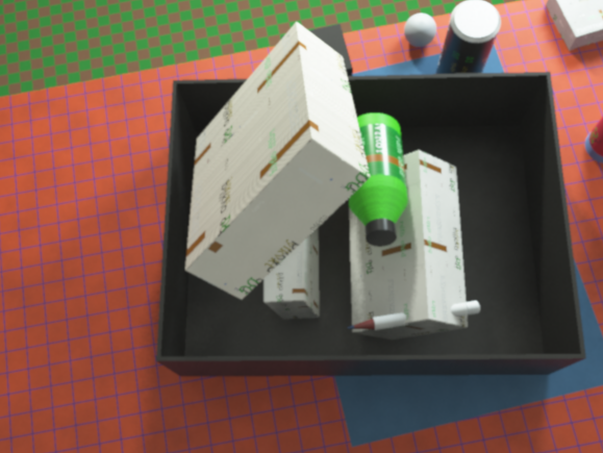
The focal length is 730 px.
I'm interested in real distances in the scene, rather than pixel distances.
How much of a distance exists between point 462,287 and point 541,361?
104mm

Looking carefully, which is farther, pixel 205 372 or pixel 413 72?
pixel 413 72

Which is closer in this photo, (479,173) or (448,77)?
(448,77)

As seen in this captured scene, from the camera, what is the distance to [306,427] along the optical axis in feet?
2.553

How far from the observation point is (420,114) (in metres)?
0.850

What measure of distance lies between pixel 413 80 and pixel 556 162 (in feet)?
0.557

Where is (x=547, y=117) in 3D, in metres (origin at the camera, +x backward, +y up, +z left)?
(-0.768, 0.115, -0.258)

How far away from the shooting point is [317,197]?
573 millimetres

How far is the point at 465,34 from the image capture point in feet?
2.530

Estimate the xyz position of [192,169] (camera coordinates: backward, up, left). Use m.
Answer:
(-0.865, 0.068, 0.130)

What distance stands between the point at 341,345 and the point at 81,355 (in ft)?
0.951

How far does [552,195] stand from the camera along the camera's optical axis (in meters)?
0.754

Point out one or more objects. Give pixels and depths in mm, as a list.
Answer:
- box (413, 258): 721 mm
- ball (420, 30): 887 mm
- can (469, 38): 771 mm

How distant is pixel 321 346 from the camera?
802 millimetres

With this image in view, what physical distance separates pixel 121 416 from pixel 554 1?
71.3 cm

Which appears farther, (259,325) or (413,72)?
(413,72)

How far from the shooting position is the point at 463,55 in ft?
2.620

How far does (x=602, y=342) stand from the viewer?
0.796m
